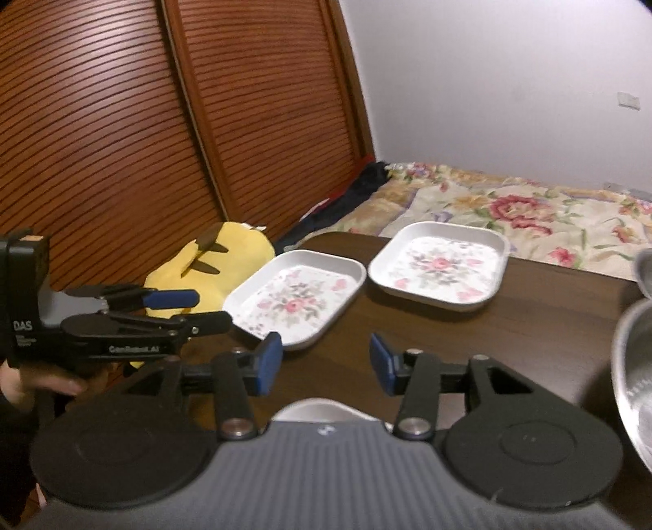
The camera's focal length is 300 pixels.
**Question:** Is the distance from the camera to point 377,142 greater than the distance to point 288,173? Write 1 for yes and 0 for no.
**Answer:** 1

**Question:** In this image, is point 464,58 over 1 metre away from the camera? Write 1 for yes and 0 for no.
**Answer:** 1

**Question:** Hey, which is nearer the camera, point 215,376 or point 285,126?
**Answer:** point 215,376

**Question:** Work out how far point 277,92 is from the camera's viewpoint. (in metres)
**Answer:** approx. 0.894 metres

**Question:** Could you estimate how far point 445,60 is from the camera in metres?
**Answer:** approx. 1.526 metres

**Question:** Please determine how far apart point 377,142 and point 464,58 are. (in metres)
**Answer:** approx. 1.001 metres

